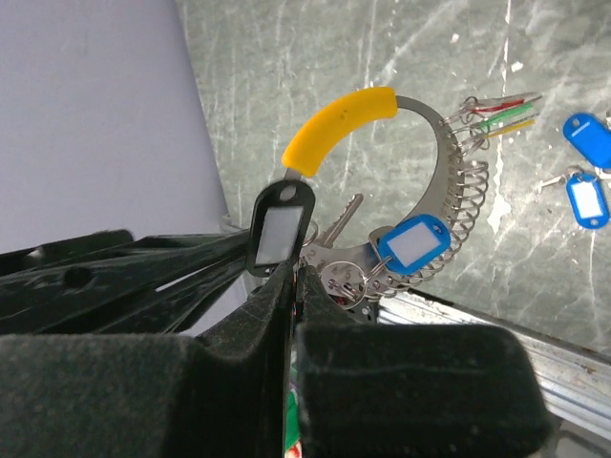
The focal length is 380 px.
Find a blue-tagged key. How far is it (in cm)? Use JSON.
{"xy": [418, 239], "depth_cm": 18.2}
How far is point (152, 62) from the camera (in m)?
0.622
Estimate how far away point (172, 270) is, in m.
0.139
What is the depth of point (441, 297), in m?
0.452
